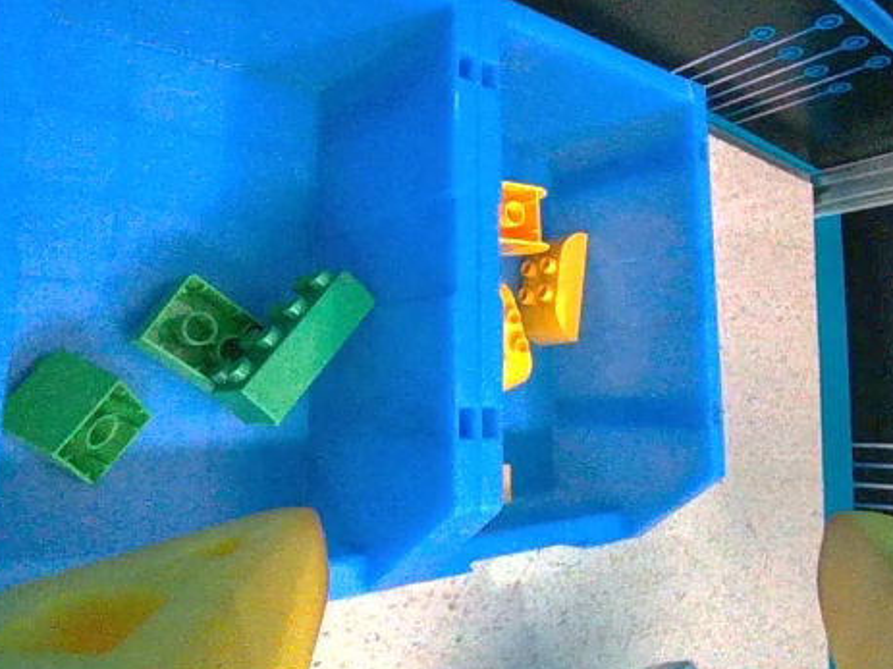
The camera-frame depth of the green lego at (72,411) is 25.5 cm.
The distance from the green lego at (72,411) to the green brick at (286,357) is 7.2 cm.
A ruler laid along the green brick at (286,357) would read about 6.8 cm.
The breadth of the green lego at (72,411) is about 4.1 cm.
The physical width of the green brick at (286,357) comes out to 2.6 cm.
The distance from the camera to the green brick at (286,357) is 28.1 cm.
